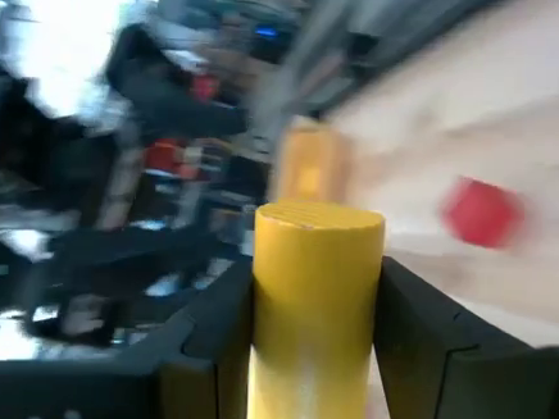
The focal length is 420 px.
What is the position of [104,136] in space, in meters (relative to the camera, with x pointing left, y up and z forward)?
(0.100, 0.042, 0.232)

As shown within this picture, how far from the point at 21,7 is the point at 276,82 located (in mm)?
2653

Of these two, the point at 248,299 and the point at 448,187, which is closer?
the point at 248,299

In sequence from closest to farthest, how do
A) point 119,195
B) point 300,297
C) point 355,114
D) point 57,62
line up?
point 300,297, point 119,195, point 355,114, point 57,62

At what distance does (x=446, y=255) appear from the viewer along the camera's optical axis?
0.318 m

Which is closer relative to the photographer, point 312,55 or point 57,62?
point 57,62

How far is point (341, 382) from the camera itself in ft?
0.300

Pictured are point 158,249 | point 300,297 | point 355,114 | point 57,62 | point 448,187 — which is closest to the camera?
point 300,297

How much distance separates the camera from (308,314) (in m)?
0.087

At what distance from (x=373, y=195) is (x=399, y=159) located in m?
0.051

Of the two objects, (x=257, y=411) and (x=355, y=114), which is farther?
(x=355, y=114)

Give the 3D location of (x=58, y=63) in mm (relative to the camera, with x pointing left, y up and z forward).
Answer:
(1864, 1231, 3398)

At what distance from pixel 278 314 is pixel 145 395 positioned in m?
0.052

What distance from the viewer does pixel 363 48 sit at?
1.760 ft

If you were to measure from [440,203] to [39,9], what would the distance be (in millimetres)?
4049

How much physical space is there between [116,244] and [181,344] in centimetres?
15.1

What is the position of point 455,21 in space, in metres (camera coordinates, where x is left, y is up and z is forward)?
(-0.154, 0.165, 0.368)

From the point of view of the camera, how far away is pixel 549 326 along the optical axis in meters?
0.226

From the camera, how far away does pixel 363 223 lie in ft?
0.292

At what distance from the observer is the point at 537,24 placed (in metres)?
0.287

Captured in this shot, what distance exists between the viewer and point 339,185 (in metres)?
0.539

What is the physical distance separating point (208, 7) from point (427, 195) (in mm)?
4729

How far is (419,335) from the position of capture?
0.072 meters
